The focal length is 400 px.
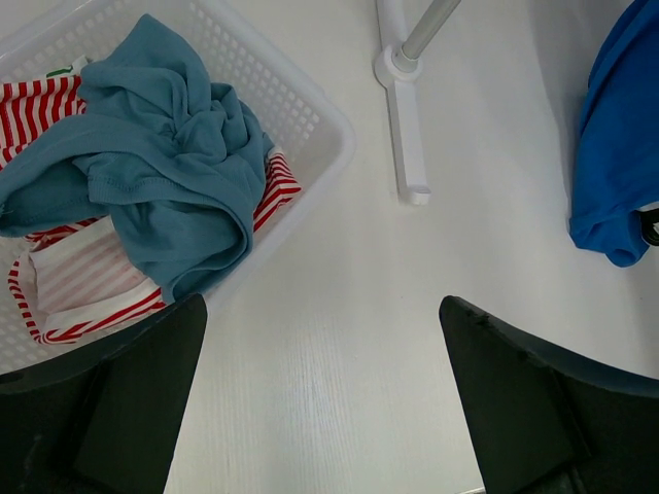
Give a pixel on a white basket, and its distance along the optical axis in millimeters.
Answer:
[330, 124], 383 millimeters

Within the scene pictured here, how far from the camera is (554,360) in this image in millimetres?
84

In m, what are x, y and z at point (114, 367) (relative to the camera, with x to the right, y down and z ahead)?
(-0.046, 0.025, 0.084)

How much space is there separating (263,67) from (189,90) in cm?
8.1

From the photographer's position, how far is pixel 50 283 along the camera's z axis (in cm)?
30.4

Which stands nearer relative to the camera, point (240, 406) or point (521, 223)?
point (240, 406)

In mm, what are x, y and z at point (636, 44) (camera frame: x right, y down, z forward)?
(376, -254, 490)

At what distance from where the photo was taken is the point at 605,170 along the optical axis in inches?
20.94

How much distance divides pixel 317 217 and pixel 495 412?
0.372 metres

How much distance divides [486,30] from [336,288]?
450mm

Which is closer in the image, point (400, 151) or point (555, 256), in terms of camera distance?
point (400, 151)

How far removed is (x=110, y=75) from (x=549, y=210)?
53.7 cm

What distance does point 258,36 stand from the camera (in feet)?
1.225

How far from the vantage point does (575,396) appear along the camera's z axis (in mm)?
69

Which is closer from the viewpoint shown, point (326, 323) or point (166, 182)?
point (166, 182)

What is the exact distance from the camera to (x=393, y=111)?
50.1cm

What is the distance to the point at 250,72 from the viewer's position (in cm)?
39.4

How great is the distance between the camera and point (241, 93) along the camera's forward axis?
416 mm
